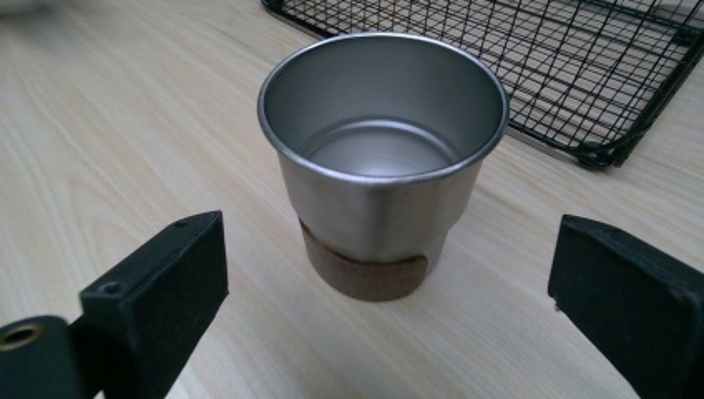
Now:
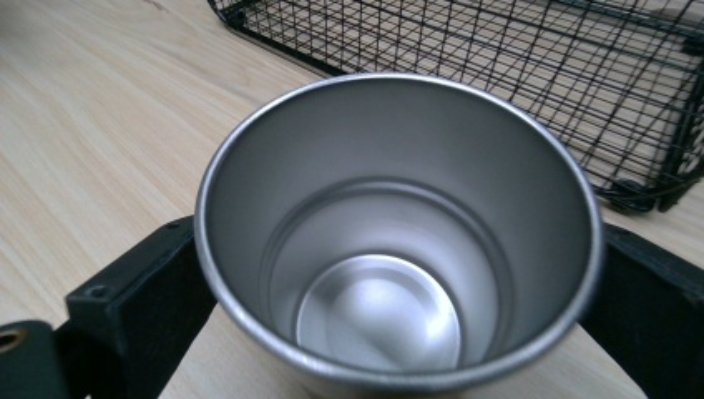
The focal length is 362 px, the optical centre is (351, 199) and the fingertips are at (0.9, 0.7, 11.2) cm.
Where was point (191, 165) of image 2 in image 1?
[237, 117]
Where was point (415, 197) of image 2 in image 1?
[406, 130]
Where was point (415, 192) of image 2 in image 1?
[404, 128]
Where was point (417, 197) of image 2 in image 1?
[407, 129]
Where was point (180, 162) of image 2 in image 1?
[228, 115]
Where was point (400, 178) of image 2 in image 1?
[394, 117]
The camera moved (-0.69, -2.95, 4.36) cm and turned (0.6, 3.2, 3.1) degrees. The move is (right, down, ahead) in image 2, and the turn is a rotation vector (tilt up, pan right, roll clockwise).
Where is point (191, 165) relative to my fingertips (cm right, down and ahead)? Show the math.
Same point in image 1: (237, 117)
Lens distortion: small
Corrected for the turn = (237, 117) rotated by (-0.6, -3.2, -3.1) degrees = (210, 126)
Disparity in y = 126 - 165 = -39 px
Pixels from centre = 126 - 199 = -73 px
Depth = (focal length * move down - pixels from centre * move ahead) / disparity = (362 * (-2.95) - (-73) * 4.36) / (-39) = (-1067.9 - (-318.28)) / (-39) = -749.62 / (-39) = 19.2 cm
Right of the camera = (x - centre x) * depth / focal length = (191 - 351) * 19.2 / 362 = -8.5 cm
Down from the camera = (y - centre y) * depth / focal length = (165 - 199) * 19.2 / 362 = -1.8 cm
Offset = (right, down, depth) - fingertips = (-8.5, -1.8, 19.2) - (0.9, 0.7, 11.2) = (-9.4, -2.5, 8.0) cm
Is that point where the fingertips would close? no
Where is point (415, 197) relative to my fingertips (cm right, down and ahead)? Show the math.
Same point in image 1: (406, 130)
Lens distortion: small
Corrected for the turn = (406, 130) rotated by (-0.6, -3.2, -3.1) degrees = (382, 132)
Disparity in y = 132 - 197 = -65 px
Pixels from centre = 132 - 199 = -67 px
Depth = (focal length * move down - pixels from centre * move ahead) / disparity = (362 * (-2.95) - (-67) * 4.36) / (-65) = (-1067.9 - (-292.12)) / (-65) = -775.78 / (-65) = 11.9 cm
Right of the camera = (x - centre x) * depth / focal length = (415 - 351) * 11.9 / 362 = 2.1 cm
Down from the camera = (y - centre y) * depth / focal length = (197 - 199) * 11.9 / 362 = -0.1 cm
Offset = (right, down, depth) - fingertips = (2.1, -0.1, 11.9) - (0.9, 0.7, 11.2) = (1.2, -0.8, 0.7) cm
Is that point where the fingertips would close? maybe
